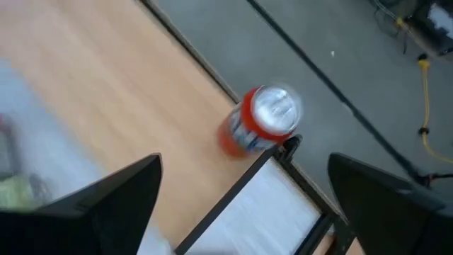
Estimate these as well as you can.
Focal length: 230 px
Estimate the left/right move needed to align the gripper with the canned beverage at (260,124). About 0.9 in right.
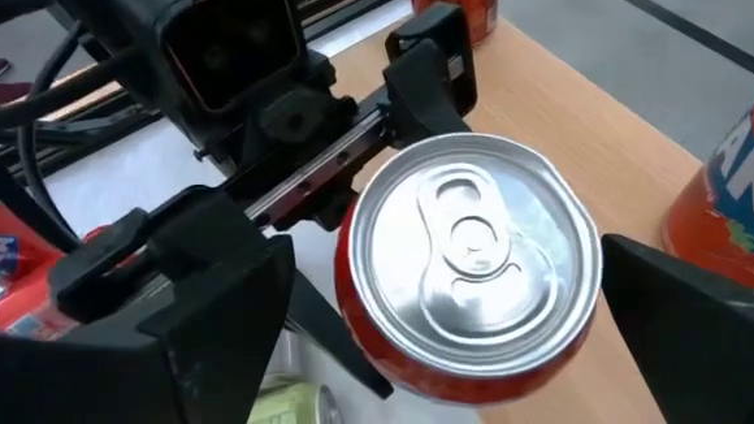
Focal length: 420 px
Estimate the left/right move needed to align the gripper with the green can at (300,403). About 3.4 in left.
